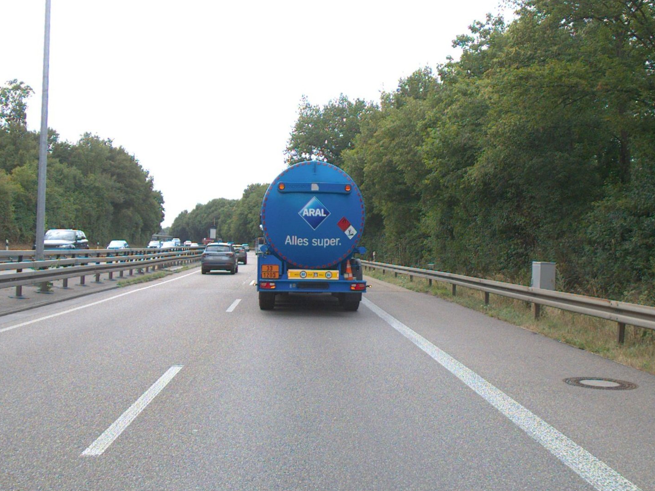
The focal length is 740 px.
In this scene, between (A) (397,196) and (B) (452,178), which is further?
(A) (397,196)

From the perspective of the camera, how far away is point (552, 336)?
13.7 m

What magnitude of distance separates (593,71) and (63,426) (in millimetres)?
17486

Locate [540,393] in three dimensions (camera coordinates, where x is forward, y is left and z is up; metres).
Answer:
(8.08, -2.32, -1.53)

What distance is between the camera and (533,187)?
91.9 feet

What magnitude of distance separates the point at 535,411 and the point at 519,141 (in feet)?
60.7

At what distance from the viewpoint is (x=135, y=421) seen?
21.4ft

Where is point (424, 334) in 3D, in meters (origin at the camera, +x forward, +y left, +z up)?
(13.66, -1.79, -1.56)

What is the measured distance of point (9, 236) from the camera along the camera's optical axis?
65.5 meters

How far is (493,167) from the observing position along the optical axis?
2363 centimetres

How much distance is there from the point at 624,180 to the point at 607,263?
2409 millimetres

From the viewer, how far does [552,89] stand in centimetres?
1920

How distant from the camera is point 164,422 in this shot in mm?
6570

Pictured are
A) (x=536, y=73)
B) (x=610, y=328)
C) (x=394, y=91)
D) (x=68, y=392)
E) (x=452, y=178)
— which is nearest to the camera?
(x=68, y=392)

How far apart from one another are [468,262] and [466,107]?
22.9 feet

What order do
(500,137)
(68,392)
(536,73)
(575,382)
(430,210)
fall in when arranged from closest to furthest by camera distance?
(68,392) < (575,382) < (536,73) < (500,137) < (430,210)

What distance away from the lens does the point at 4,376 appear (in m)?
8.64

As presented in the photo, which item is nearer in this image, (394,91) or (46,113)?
(46,113)

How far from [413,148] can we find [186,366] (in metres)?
29.4

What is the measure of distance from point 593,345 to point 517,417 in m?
5.79

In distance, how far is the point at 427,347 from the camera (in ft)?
38.8

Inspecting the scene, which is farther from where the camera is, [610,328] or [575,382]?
[610,328]

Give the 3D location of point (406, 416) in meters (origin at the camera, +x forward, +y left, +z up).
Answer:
(6.90, -0.73, -1.52)
